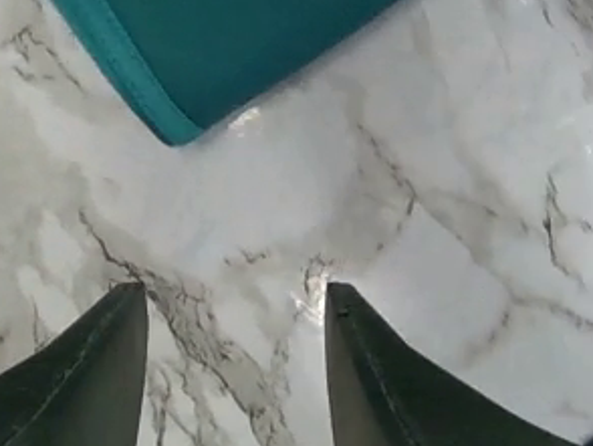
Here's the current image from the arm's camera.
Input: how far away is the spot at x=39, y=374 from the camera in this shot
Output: 3.9 in.
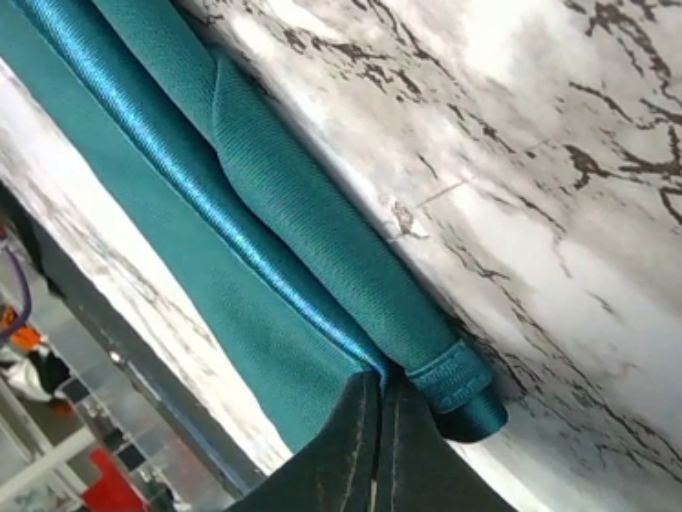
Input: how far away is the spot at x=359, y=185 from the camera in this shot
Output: 5.0 in.
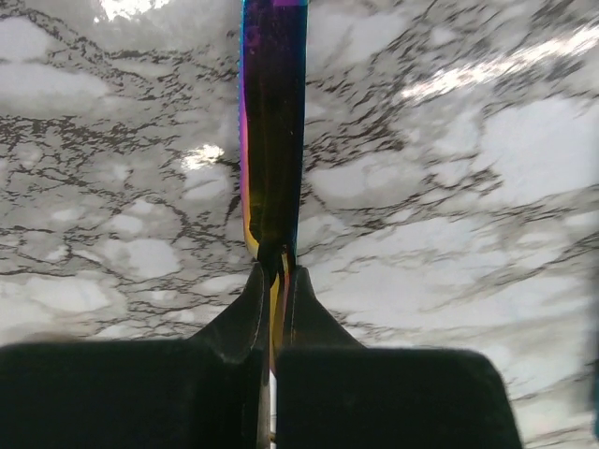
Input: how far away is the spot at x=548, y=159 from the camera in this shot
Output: 5.0 in.
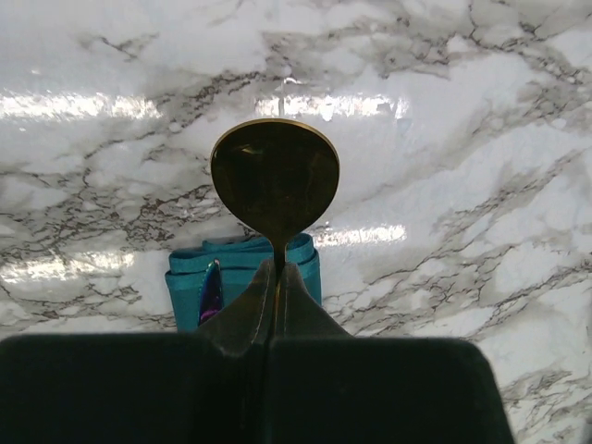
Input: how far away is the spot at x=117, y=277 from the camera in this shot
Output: 8.0 in.
